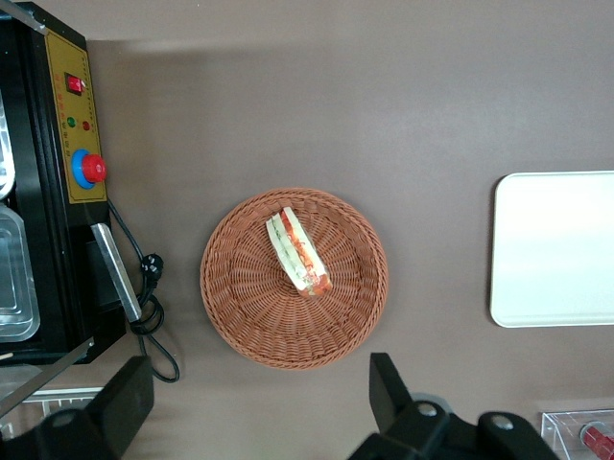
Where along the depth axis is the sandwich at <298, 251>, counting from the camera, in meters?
0.525

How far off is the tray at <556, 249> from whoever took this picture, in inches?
24.7

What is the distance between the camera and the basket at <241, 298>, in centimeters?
62.7

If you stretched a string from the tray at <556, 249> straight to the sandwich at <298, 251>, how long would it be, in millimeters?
446

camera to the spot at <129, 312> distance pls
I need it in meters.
0.547

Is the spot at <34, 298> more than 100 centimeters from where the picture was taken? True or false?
false

